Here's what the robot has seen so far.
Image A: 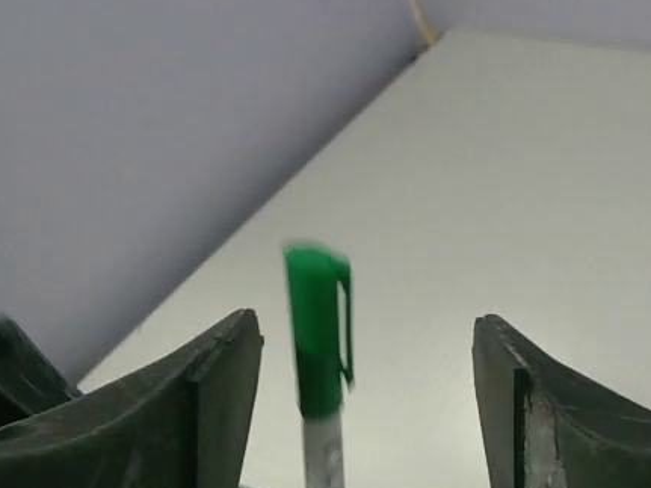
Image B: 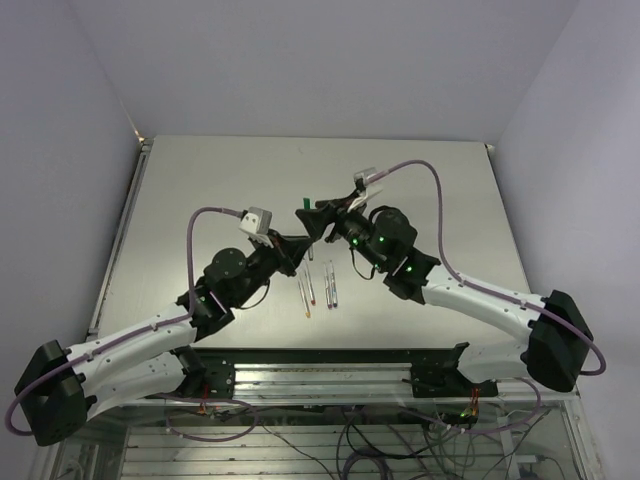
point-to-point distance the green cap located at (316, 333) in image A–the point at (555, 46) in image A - 65.7 centimetres.
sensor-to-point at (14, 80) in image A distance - 58.4 centimetres.
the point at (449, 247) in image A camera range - 54.7 centimetres.
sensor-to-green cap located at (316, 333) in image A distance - 13.3 centimetres.
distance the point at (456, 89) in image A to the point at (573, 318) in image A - 36.3 centimetres.
